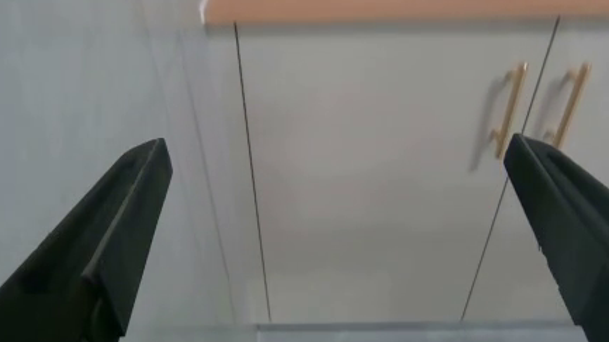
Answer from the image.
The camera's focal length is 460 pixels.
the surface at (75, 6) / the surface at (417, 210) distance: 591 millimeters
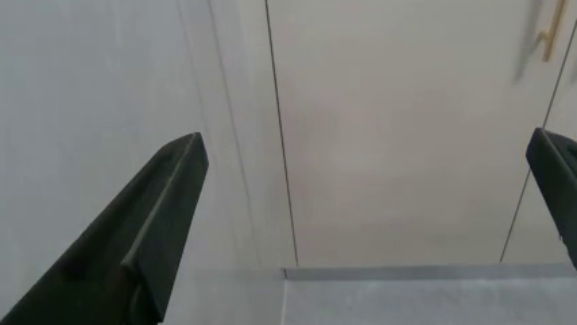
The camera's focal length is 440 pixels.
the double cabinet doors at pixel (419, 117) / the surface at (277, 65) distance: 215 millimeters
